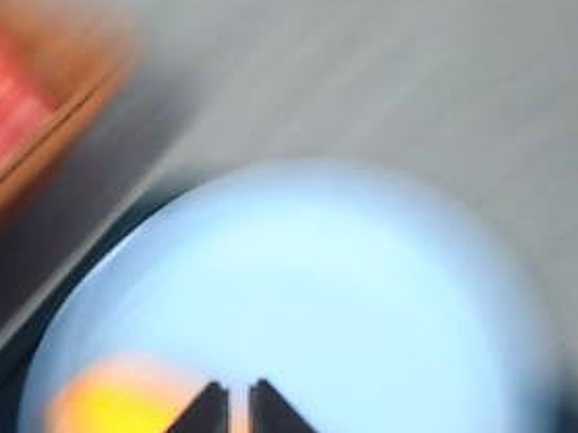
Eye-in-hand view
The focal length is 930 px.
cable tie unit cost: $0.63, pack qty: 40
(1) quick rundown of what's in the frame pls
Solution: A large, round, pale blue plate-like item sits on a grey surface, with a blurry yellow-orange item at its lower left. Two dark gripper tips show at the bottom edge, and part of an orange-brown container with something red in it is at the top left. The whole shot is quite blurry.
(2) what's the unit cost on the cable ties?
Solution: $0.63
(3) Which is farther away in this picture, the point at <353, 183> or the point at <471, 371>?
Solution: point at <353, 183>
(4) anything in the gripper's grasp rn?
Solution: Can't tell, too blurry; a yellow-orange item is right by the tips
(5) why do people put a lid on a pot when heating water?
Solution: It keeps heat and steam in, so the water boils faster and uses less energy.
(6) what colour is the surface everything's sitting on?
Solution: Grey, with faint streaks
